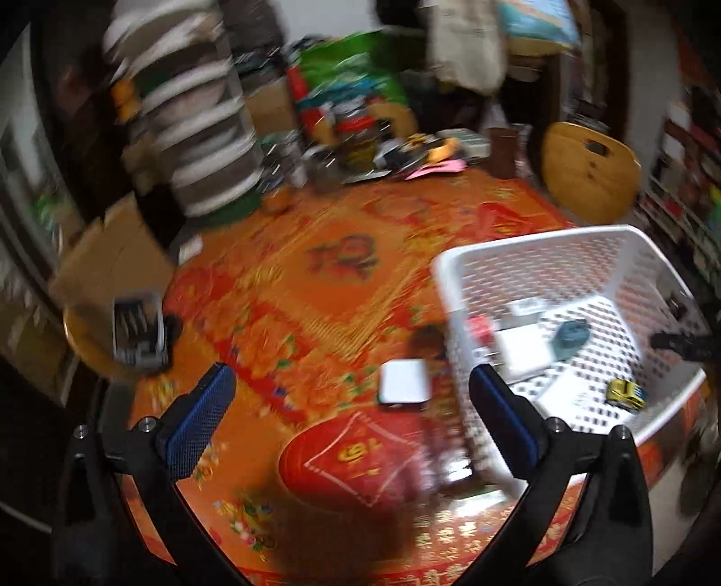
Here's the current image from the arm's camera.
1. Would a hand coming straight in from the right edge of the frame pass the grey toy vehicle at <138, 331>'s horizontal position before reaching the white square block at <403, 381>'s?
no
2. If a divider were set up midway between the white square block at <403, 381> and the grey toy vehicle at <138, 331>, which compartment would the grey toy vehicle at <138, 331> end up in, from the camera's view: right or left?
left
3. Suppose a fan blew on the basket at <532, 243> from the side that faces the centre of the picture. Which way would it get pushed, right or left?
right
